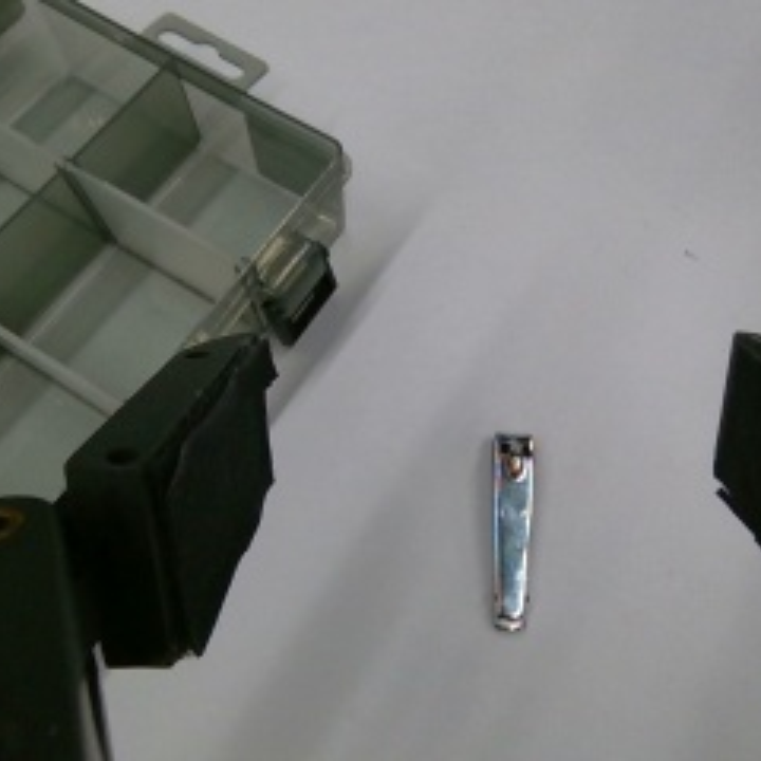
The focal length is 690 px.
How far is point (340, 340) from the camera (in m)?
0.226
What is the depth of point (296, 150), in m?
0.216
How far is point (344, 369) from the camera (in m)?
0.222
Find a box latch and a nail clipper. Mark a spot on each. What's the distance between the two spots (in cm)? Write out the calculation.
Box latch: pixel (299, 293), depth ≈ 20.5 cm
Nail clipper: pixel (512, 531), depth ≈ 20.3 cm
Difference across the image ≈ 9.4 cm
Depth difference = 20.5 - 20.3 = 0.2 cm
Total distance = sqrt(difference across the image^2 + depth difference^2) = sqrt(9.4^2 + 0.2^2) = 9.4 cm
